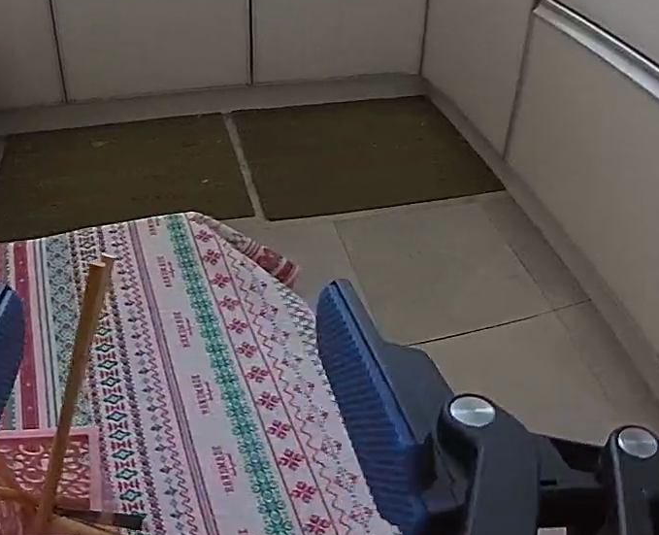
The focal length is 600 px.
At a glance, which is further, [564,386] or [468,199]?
[468,199]

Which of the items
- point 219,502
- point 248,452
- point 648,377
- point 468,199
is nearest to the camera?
point 219,502

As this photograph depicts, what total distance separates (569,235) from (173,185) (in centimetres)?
71.9

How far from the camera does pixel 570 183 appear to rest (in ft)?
2.96

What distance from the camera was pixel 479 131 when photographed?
1163 millimetres

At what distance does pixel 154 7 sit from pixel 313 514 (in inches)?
39.61

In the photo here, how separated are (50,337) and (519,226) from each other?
85.7 centimetres

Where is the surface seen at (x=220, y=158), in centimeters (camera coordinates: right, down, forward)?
(-21.8, -21.8, 117.6)

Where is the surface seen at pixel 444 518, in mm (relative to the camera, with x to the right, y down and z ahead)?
(17, 35, 77)

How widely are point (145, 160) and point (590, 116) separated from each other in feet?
2.75

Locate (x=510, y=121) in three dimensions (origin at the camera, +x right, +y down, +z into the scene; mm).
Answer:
(338, -244, 1033)

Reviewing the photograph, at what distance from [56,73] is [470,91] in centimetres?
85.2

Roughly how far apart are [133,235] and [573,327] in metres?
0.69

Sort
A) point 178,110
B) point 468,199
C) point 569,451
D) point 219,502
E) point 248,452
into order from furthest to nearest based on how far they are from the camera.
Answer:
point 178,110 → point 468,199 → point 248,452 → point 219,502 → point 569,451

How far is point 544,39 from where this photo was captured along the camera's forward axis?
2.878 feet

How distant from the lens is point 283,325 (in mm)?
529

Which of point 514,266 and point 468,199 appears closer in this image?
point 514,266

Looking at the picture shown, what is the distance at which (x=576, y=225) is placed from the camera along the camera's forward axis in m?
0.90

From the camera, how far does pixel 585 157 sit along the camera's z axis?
2.786 feet

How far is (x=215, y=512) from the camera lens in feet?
1.28

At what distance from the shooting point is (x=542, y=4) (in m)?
0.85

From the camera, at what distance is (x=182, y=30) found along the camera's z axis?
3.647 feet

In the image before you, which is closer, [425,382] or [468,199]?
[425,382]
